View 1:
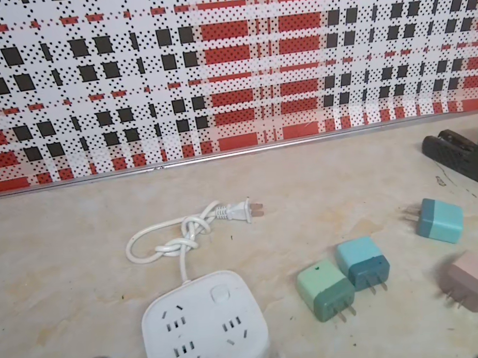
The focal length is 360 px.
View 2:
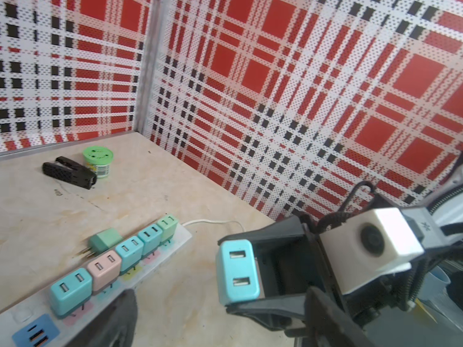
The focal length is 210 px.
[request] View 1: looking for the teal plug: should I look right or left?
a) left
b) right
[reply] b
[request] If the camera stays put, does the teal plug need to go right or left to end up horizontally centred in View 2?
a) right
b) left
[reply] a
